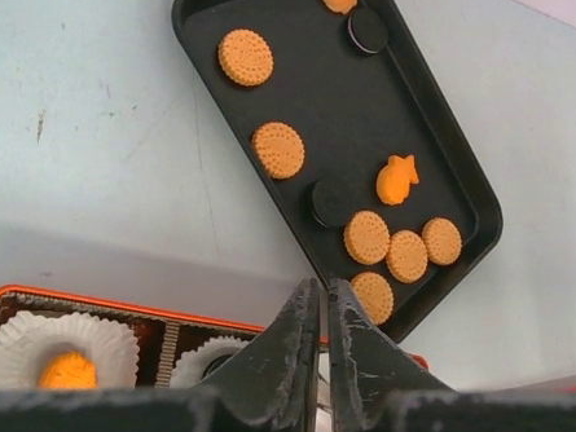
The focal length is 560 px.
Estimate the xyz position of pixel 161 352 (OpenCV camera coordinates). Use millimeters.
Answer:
(-79, 86, 356)

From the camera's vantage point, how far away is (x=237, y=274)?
1.443 ft

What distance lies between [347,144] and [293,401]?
46.0 centimetres

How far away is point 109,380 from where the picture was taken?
358 millimetres

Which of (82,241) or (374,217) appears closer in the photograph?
(82,241)

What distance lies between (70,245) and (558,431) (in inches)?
15.28

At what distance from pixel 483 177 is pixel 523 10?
0.29 m

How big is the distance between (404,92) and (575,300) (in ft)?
1.11

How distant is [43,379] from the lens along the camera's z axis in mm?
345

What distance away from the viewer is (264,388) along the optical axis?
0.08 metres

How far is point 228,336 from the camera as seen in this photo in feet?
1.27

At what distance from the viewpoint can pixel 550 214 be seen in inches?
25.99

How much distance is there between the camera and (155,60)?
0.44 metres

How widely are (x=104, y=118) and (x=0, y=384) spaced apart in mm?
190

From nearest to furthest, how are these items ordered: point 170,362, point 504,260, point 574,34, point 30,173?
point 170,362, point 30,173, point 504,260, point 574,34

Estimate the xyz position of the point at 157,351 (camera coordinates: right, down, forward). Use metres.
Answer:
(-0.082, 0.086, 0.358)

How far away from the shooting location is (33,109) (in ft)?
1.28

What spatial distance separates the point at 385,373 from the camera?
8.3cm

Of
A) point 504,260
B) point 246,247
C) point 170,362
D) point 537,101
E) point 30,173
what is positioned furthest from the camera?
point 537,101

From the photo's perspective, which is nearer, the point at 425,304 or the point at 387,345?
the point at 387,345

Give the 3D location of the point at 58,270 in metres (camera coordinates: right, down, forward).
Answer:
(-0.150, 0.037, 0.378)

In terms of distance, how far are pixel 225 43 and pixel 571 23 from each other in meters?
0.57

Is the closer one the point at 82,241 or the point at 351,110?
the point at 82,241
